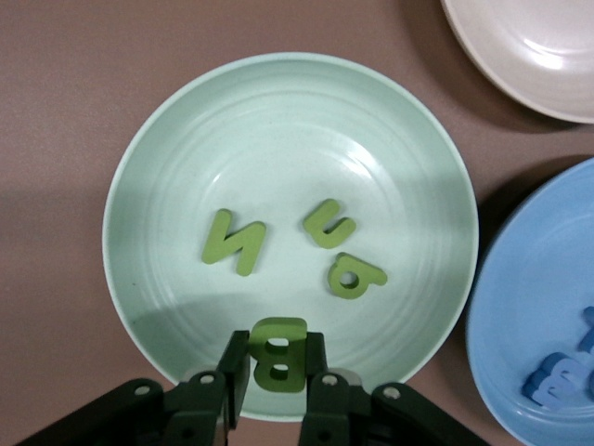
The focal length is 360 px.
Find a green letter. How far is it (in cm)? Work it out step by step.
Location: (221, 245)
Edge pixels: (209, 234), (258, 251)
Apparent size = √((258 - 209)² + (251 - 234)²) = 52 px
True size ≈ 2.9 cm
Distance from the camera = focal length × true size / apparent size = 360 × 2.9 / 52 = 20.1 cm
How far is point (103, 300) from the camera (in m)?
0.212
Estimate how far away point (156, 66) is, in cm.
19.3
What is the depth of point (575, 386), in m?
0.232
